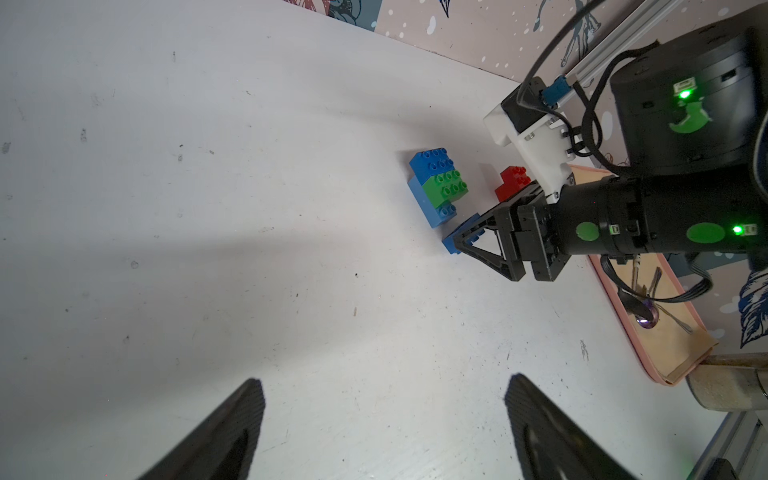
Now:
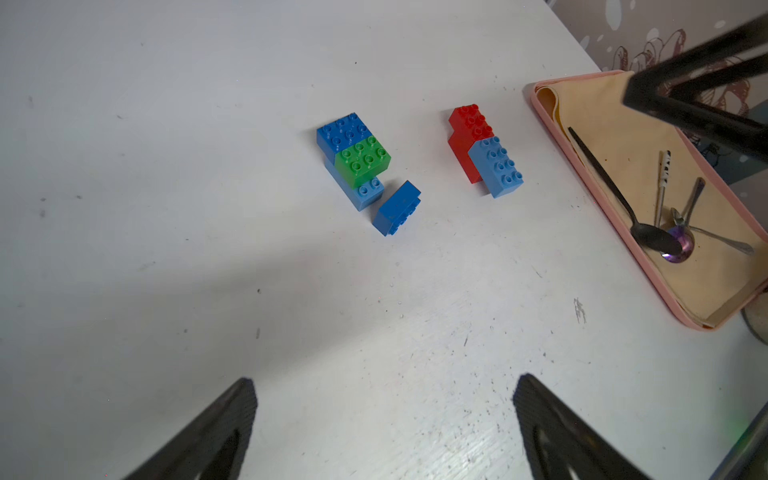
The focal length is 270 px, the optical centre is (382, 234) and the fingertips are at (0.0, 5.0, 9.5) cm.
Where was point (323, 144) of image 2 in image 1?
[418, 165]
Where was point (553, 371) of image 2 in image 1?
[567, 394]
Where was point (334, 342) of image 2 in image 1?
[413, 333]
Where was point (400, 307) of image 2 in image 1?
[461, 316]
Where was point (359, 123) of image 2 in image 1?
[446, 157]
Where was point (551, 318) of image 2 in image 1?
[566, 351]
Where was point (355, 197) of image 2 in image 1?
[433, 216]
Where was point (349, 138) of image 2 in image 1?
[441, 167]
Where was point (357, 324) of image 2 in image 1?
[430, 322]
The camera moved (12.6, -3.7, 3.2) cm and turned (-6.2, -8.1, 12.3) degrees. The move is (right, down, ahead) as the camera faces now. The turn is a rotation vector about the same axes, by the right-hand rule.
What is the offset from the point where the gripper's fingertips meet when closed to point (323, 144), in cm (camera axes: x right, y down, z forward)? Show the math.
In image 1: (418, 165)
Lens distortion: small
With the camera's turn undone = (418, 165) rotated by (6.2, 8.1, -12.3) degrees = (440, 120)
Parallax in x = 440 − 323 = 117 px
Pixels from centre = 440 − 382 = 58 px
Depth = (focal length × move right − pixels from centre × move ahead) ÷ parallax = (270 × 12.6 − 58 × 3.2) ÷ 117 = (3402 − 185.6) ÷ 117 = 3216.4 ÷ 117 = 27.5 cm
Right of the camera ≈ -6.0 cm
Down from the camera ≈ -8.6 cm
From the fingertips = (right, down, depth) − fingertips = (-6.0, -8.6, 27.5) − (0.0, 5.0, 9.5) = (-6.0, -13.6, 18.0) cm
Between the fingers? no
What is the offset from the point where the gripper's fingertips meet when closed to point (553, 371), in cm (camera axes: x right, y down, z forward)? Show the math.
In image 1: (567, 394)
Lens distortion: small
With the camera's turn undone = (567, 394) rotated by (6.2, 8.1, -12.3) degrees = (648, 325)
Parallax in x = 648 − 553 = 95 px
Pixels from centre = 648 − 382 = 266 px
Depth = (focal length × move right − pixels from centre × move ahead) ÷ parallax = (270 × 12.6 − 266 × 3.2) ÷ 95 = (3402 − 851.2) ÷ 95 = 2550.8 ÷ 95 = 26.9 cm
Right of the camera ≈ 17.1 cm
Down from the camera ≈ 12.7 cm
From the fingertips = (right, down, depth) − fingertips = (17.1, 12.7, 26.9) − (0.0, 5.0, 9.5) = (17.1, 7.7, 17.4) cm
Between the fingers? no
